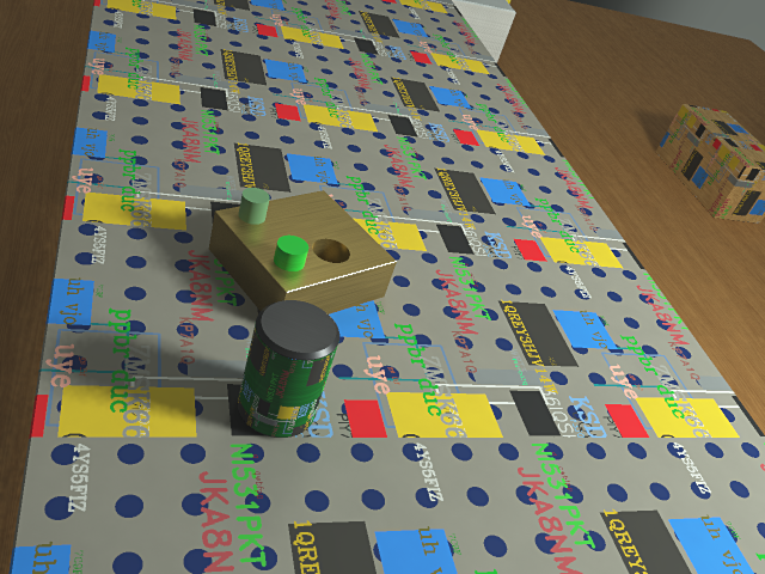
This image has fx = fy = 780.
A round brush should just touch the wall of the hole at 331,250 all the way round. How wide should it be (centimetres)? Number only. 4
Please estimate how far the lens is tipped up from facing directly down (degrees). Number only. 53
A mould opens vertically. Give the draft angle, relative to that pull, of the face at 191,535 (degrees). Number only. 90
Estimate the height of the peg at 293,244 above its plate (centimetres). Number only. 2
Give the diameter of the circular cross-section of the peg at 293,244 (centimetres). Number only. 3
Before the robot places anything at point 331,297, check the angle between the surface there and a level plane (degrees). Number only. 90
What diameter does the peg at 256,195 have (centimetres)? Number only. 3
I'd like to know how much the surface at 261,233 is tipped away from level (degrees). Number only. 0
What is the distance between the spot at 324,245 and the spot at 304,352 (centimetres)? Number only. 26
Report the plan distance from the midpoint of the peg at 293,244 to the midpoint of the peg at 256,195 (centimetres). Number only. 8
